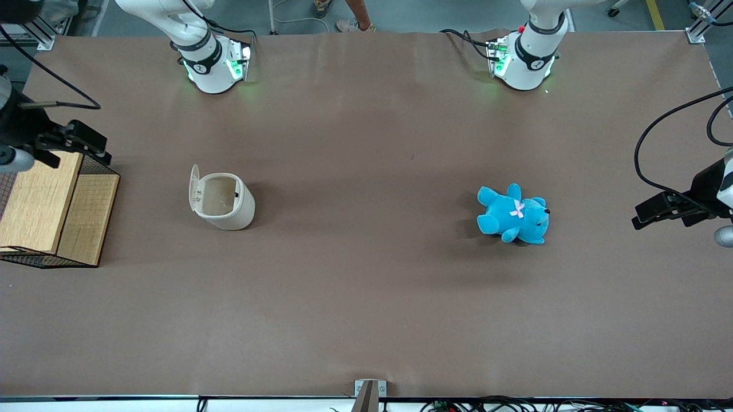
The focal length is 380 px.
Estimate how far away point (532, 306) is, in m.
1.02
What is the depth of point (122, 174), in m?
1.19
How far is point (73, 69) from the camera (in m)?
1.34
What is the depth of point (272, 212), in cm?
114.0
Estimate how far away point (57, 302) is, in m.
1.05
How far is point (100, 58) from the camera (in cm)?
135.5
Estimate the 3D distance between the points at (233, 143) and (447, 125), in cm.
70.1
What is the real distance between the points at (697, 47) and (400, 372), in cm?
152.2
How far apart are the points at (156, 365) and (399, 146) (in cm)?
92.4
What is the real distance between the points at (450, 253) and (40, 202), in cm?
109.6
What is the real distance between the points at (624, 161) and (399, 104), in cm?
72.8
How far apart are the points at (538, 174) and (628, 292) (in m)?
0.40
